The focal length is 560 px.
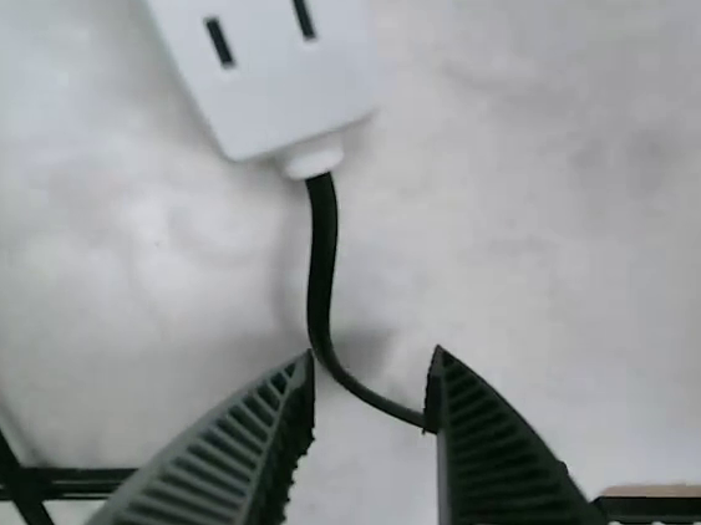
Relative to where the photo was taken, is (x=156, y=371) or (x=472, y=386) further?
(x=156, y=371)

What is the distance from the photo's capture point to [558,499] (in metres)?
0.085

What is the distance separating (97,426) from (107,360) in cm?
2.2

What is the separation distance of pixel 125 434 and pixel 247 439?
0.207 feet

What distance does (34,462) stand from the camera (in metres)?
0.146

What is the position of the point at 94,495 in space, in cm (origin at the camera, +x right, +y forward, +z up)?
(-6.9, 15.0, -6.2)

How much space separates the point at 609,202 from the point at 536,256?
1.9 centimetres

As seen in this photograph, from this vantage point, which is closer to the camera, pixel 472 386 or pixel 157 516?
pixel 157 516

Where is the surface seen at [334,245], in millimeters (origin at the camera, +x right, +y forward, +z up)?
(-3, 119, 4)

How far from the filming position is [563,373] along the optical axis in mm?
147

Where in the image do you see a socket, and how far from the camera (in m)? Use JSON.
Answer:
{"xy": [267, 57], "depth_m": 0.085}

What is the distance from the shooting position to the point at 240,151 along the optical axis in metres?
0.093

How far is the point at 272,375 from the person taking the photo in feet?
0.375

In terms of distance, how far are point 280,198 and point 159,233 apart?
0.026 m

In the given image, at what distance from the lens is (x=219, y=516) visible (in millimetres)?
82

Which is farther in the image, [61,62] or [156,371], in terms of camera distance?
[156,371]

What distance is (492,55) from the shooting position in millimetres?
104

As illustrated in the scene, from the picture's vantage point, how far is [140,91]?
10.1 centimetres
